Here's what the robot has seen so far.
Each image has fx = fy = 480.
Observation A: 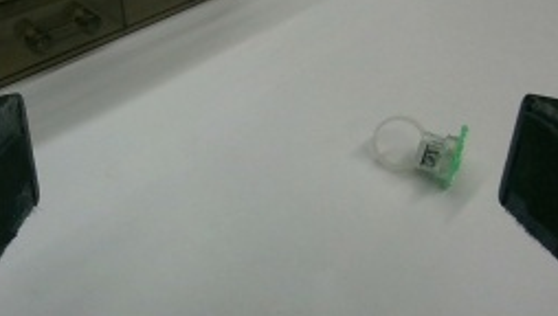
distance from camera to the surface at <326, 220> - 16.8 centimeters
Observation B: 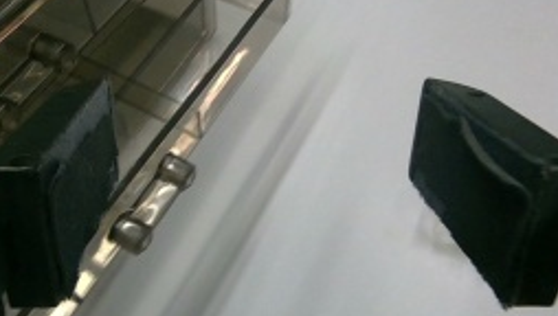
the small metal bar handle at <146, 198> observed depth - 14.9 centimeters
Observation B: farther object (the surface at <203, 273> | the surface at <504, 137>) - the surface at <203, 273>
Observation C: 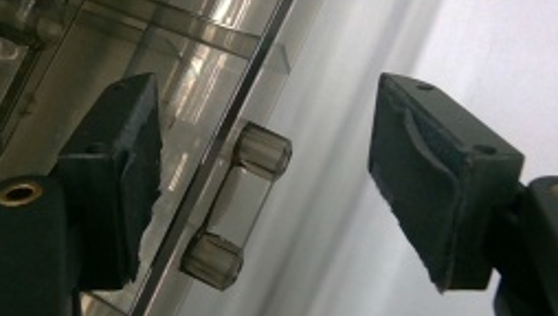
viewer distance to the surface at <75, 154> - 7.3 centimeters
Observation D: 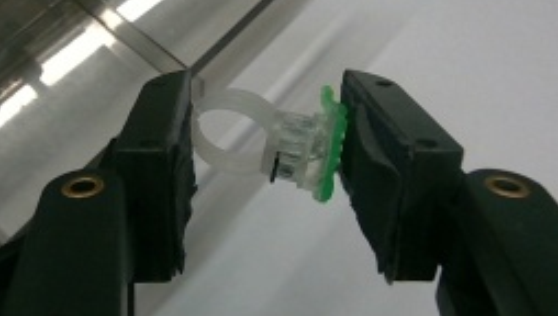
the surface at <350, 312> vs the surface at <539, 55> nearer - the surface at <350, 312>
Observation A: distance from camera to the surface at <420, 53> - 24.8 centimeters
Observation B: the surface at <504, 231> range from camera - 8.2 centimeters
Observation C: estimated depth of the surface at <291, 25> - 16.4 centimeters
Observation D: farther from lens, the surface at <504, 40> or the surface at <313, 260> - the surface at <504, 40>
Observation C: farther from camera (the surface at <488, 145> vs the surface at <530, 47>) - the surface at <530, 47>
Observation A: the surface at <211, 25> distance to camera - 25.3 centimeters
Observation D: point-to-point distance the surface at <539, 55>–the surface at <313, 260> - 13.0 centimeters
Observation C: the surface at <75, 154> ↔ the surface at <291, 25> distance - 10.8 centimeters
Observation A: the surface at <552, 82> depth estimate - 23.8 centimeters
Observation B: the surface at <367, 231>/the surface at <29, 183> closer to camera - the surface at <29, 183>
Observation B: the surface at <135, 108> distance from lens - 20.6 centimeters
